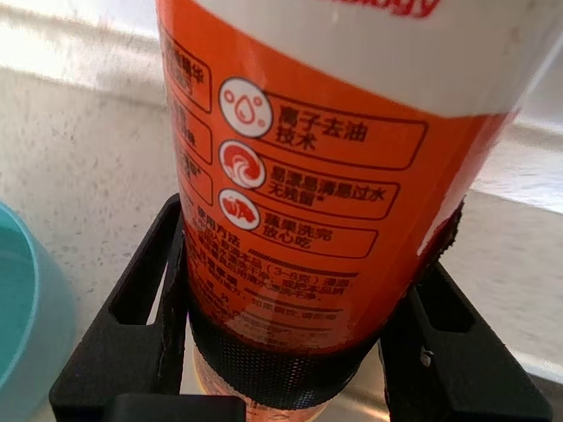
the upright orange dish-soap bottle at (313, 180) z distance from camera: 4.8cm
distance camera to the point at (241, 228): 5.7cm
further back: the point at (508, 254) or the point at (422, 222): the point at (508, 254)
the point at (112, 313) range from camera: 7.0cm
